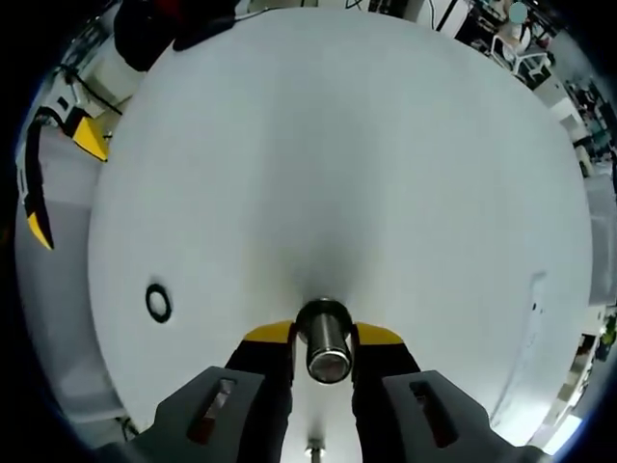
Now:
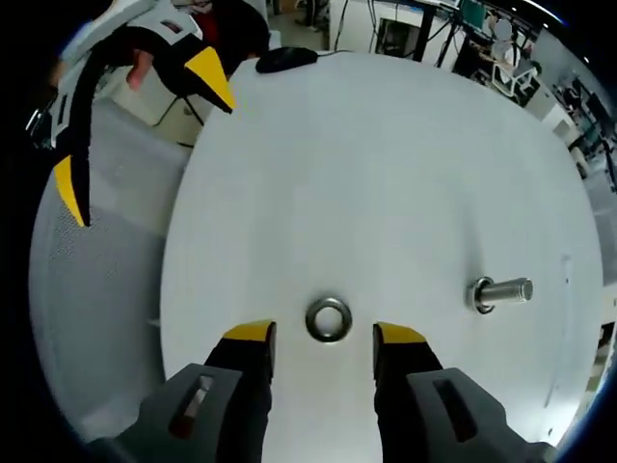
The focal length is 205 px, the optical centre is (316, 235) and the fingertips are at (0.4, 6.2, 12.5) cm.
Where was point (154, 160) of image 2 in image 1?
[78, 160]
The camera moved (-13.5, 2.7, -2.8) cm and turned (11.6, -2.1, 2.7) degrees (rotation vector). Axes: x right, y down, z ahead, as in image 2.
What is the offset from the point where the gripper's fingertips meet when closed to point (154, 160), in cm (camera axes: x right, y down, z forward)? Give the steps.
Same point in image 1: (78, 160)
Lens distortion: too large to triangulate
Estimated depth ≈ 17.3 cm
Right of the camera ≈ -19.0 cm
Down from the camera ≈ -8.8 cm
From the fingertips = (right, down, depth) - fingertips = (-19.0, -8.8, 17.3) - (0.4, 6.2, 12.5) = (-19.4, -15.0, 4.8) cm
Would the fingertips close on that exact spot? no
